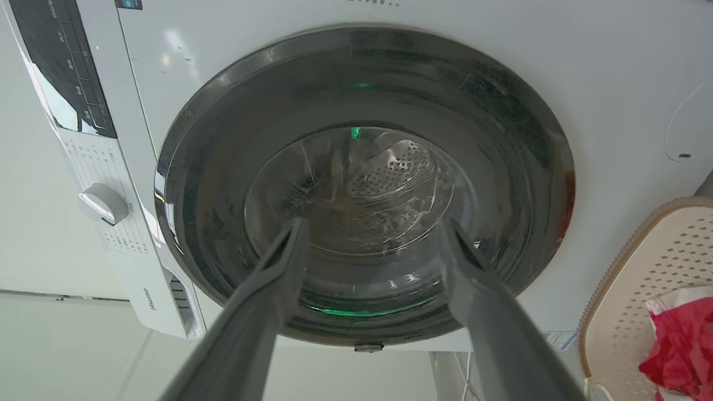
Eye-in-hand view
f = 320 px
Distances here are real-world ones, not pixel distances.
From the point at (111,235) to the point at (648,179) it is 74 cm.
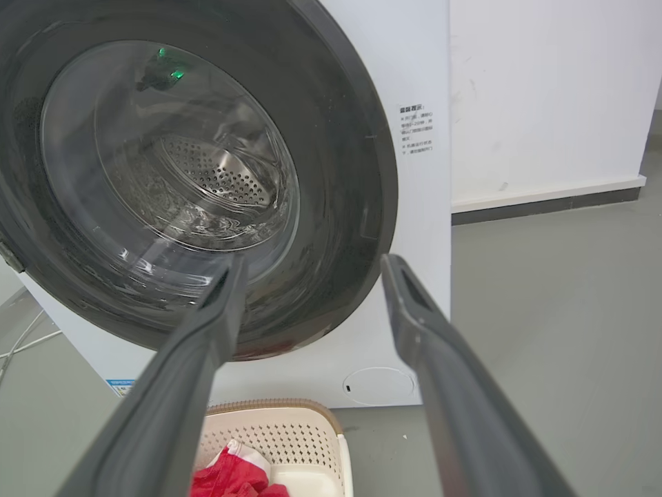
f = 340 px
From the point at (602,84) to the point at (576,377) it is 73 cm.
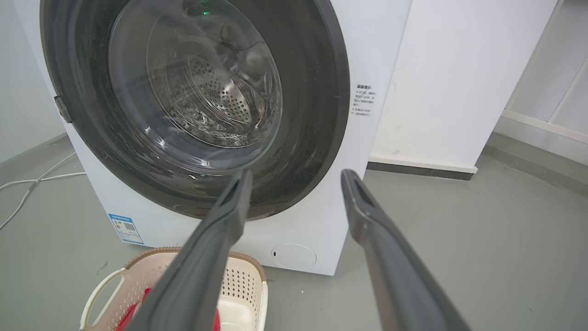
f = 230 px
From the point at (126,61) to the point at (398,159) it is 108 cm.
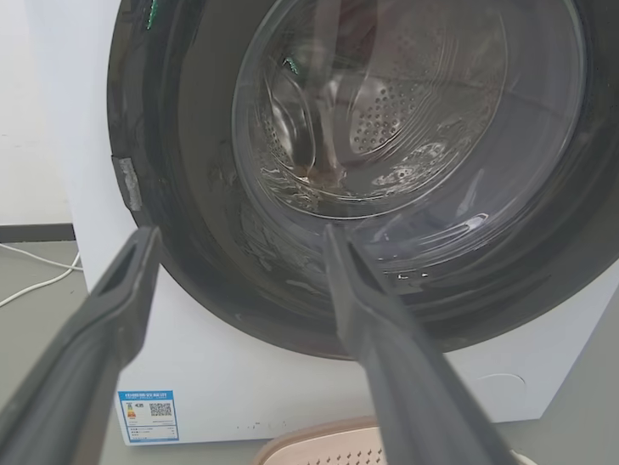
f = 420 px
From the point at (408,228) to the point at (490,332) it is 14 cm.
